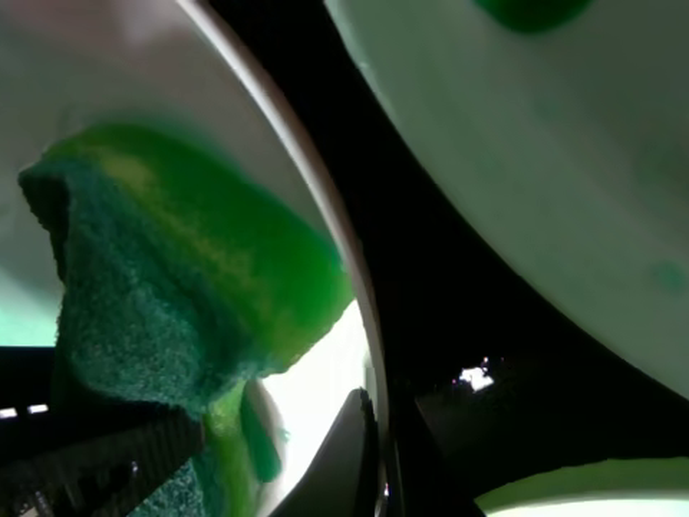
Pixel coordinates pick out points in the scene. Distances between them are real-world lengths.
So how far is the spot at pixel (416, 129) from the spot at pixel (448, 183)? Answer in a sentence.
I get 1.0 centimetres.
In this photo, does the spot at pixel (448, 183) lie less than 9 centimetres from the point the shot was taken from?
yep
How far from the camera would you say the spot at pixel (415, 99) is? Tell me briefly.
Close to 6.7 centimetres.
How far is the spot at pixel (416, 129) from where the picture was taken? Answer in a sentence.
It's about 6.9 centimetres away.
